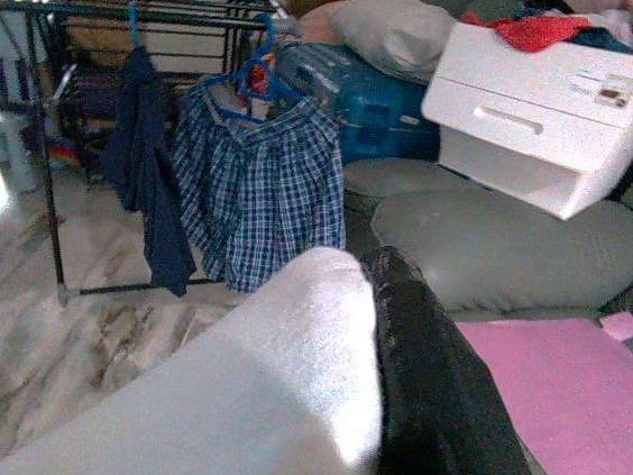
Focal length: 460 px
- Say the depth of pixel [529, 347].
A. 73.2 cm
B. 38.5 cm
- A. 73.2 cm
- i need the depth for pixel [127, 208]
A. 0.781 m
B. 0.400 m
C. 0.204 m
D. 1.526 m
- A. 0.781 m
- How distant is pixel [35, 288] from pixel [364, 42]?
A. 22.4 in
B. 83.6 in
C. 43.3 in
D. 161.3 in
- C. 43.3 in
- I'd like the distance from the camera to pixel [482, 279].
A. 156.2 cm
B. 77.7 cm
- B. 77.7 cm
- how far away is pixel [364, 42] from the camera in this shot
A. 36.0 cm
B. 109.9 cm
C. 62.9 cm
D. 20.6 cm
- B. 109.9 cm
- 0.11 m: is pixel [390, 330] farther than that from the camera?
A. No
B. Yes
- A. No
